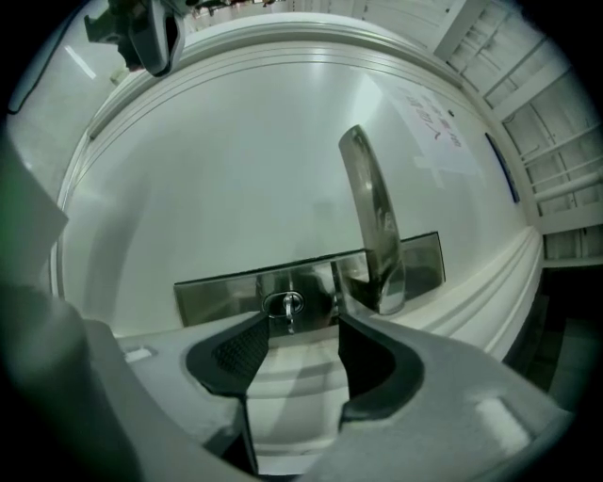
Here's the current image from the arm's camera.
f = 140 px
What's the depth of point (262, 205) in this frame (centimeters)? Answer: 14.3 cm
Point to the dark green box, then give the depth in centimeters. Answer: No dark green box in view
Can you tell if point (303, 261) is closer to the camera than point (399, 243)? Write 1 for yes and 0 for no. Answer: 0
What depth would a depth sensor at the camera report for the lock plate at (217, 287) (centimeters)? Answer: 12.4 cm
